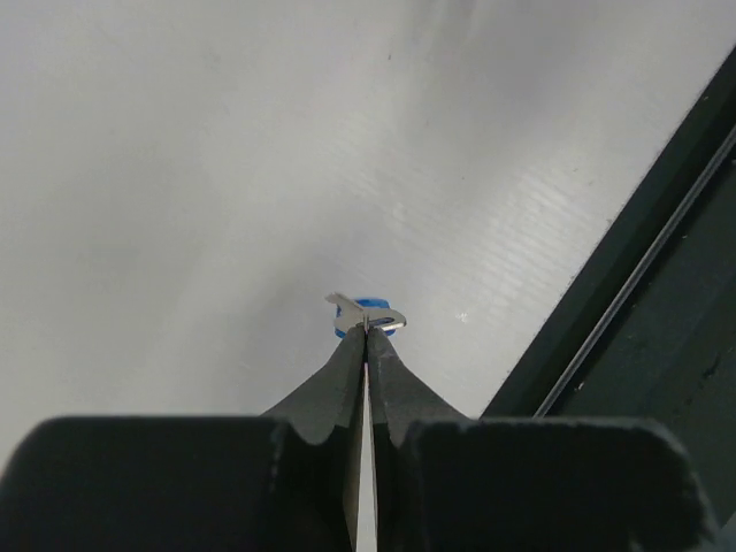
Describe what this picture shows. Two dark gripper fingers close in on a small metal and blue object over a pale, smooth surface, with a dark edge running along the right side.
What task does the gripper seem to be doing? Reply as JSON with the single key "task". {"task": "gripping or handling a small metal and blue object"}
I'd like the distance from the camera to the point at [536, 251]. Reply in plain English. It's 0.248m away.
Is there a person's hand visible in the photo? No, no hand can be seen in the photo.
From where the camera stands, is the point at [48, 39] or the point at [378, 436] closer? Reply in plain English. It looks like the point at [378, 436] is nearer.
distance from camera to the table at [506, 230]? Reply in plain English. That's 0.246m.
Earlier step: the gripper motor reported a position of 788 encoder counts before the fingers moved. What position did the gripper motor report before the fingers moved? It reported a position of 788 encoder counts.
